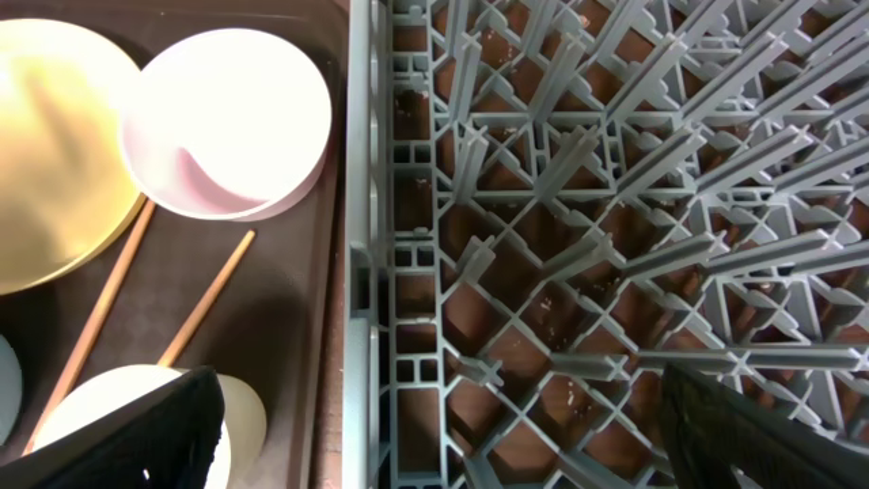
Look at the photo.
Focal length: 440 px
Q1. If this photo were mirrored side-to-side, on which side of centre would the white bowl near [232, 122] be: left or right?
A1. right

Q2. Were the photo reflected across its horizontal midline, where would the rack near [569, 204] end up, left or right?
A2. right

